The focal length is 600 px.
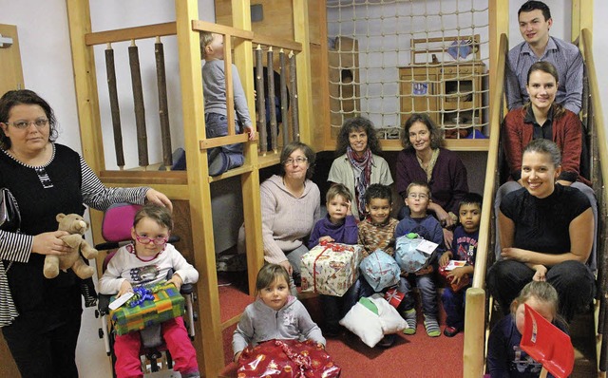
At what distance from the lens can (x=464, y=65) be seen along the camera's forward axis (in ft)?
16.4

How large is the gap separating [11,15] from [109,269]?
1.43 meters

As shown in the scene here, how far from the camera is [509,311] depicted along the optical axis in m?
2.74

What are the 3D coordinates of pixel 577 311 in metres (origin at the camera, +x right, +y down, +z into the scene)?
(1.26, 0.57, 2.76)

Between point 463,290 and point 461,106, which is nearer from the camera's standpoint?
point 463,290

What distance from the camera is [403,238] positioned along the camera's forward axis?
11.3 ft

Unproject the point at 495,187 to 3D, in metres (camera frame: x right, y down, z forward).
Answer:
(0.97, -0.01, 3.04)

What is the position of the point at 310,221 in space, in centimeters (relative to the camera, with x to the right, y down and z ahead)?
(4, 21, 381)

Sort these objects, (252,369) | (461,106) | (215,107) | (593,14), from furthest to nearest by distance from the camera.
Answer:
(461,106)
(593,14)
(215,107)
(252,369)

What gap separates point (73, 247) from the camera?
2.29 metres

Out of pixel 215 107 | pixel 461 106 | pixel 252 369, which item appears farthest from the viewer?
pixel 461 106

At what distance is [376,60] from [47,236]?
399 cm

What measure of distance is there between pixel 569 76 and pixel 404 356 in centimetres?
189

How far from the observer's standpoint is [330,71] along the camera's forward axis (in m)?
4.66

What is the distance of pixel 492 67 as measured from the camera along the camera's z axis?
415cm

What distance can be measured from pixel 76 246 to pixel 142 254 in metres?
0.40

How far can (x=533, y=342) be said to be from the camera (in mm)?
2078

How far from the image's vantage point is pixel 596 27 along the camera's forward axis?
386 cm

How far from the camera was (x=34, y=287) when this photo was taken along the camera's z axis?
231 cm

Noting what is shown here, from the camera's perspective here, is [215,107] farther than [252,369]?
Yes

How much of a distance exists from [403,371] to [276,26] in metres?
2.61

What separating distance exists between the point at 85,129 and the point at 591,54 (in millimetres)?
2888

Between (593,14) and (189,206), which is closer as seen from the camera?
(189,206)
